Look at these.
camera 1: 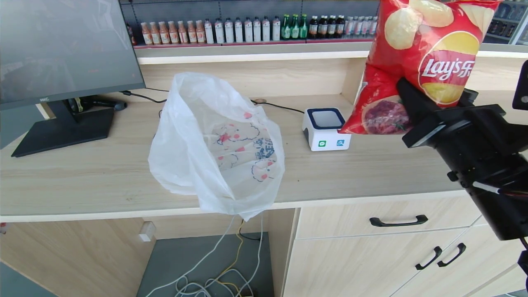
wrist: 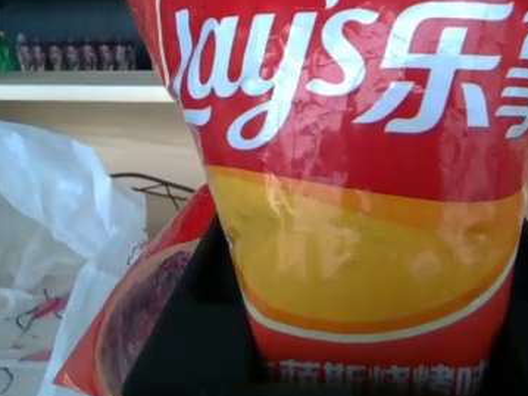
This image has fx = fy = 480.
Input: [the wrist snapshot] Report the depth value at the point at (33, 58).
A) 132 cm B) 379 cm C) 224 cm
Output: C
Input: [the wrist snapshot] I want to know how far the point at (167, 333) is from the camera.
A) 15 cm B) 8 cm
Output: B
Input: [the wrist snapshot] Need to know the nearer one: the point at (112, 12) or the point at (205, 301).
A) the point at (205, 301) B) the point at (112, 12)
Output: A
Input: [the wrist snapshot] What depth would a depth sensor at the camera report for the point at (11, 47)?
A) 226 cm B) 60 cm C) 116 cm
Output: A
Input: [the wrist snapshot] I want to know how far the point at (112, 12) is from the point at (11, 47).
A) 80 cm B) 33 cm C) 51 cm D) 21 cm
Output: C
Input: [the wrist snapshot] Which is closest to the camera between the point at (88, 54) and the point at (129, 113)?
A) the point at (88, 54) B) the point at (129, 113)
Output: B
